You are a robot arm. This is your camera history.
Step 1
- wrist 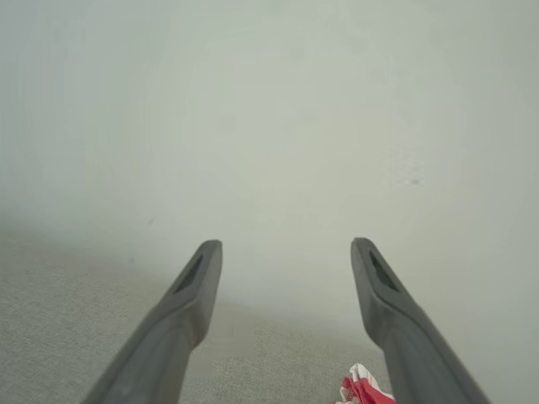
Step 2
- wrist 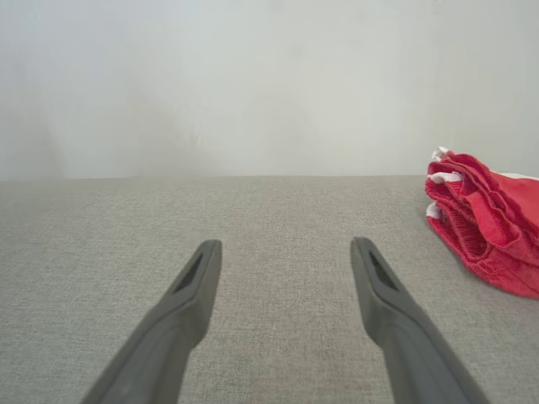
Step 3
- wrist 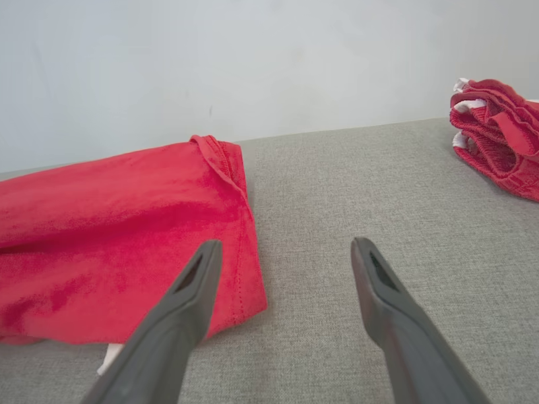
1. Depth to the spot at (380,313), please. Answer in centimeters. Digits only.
7.8
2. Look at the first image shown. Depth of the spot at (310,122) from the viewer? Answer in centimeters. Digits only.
46.9
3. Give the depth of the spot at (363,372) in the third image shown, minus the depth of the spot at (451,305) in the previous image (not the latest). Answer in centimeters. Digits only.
-5.5
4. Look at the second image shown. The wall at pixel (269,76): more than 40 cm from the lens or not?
yes
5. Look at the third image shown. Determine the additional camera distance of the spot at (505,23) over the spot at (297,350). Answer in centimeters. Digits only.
32.3
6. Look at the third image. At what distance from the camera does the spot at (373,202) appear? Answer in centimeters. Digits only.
24.5
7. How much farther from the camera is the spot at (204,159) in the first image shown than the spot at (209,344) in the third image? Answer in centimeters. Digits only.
34.6
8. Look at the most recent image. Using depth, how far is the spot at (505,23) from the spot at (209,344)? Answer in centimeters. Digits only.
61.3
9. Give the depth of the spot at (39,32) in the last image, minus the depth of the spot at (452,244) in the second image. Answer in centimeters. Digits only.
32.1
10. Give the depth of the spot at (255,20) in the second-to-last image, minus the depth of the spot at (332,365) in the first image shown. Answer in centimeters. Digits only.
14.6
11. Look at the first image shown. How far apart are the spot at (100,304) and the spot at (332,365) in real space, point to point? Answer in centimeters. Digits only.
26.7
